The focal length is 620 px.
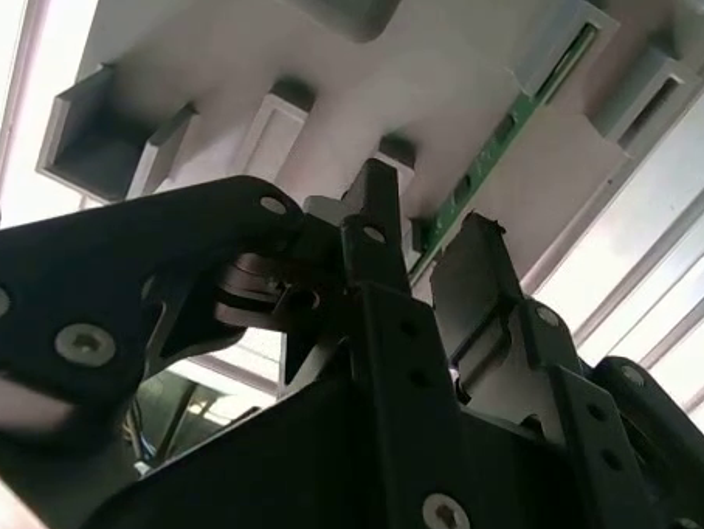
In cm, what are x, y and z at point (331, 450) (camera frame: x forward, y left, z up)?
(7.7, 0.3, -2.3)

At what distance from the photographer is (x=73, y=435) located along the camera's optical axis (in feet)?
0.231

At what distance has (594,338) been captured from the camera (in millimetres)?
303

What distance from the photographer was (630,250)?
0.273m

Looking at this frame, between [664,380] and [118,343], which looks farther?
[664,380]

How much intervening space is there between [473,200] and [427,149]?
0.102 ft

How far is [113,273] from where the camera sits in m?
0.084

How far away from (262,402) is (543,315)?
24.8 cm

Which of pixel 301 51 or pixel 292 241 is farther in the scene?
pixel 301 51

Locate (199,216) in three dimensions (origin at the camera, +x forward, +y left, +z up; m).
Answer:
(0.103, 0.025, 0.008)

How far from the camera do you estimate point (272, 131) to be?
241 millimetres

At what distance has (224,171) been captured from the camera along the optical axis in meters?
0.262

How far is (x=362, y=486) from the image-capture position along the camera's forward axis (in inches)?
2.86

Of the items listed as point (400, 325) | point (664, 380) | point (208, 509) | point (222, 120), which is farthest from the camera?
point (664, 380)

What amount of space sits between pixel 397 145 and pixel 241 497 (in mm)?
199

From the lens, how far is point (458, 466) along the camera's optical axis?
7.3cm

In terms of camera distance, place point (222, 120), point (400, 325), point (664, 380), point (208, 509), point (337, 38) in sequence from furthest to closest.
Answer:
point (664, 380), point (222, 120), point (337, 38), point (400, 325), point (208, 509)

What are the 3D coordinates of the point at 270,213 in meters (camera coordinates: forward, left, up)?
(0.112, 0.015, 0.009)

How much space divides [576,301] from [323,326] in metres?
0.212

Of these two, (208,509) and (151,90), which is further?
(151,90)

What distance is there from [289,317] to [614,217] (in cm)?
20.1

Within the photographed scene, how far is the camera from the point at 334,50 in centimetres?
23.1

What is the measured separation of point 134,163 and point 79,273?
0.179m
